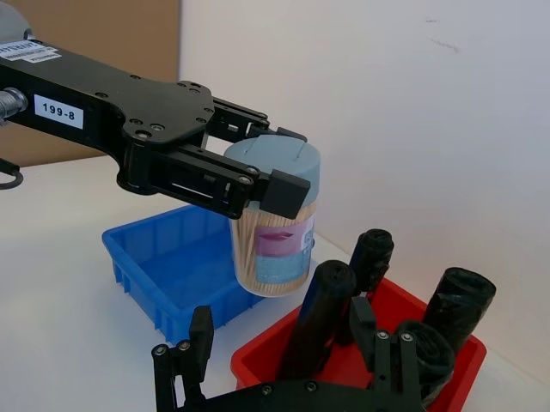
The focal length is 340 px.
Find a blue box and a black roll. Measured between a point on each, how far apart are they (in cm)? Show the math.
Blue box: pixel (173, 257), depth ~ 51.3 cm
Black roll: pixel (331, 289), depth ~ 28.1 cm
Offset in the image plane ~ 20.1 cm
Depth offset = 51.3 - 28.1 = 23.2 cm
Total distance = sqrt(offset in the image plane**2 + depth offset**2) = sqrt(20.1**2 + 23.2**2) = 30.7 cm
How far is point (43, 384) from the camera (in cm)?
33.6
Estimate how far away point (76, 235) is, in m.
0.516
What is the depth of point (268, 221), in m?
0.164
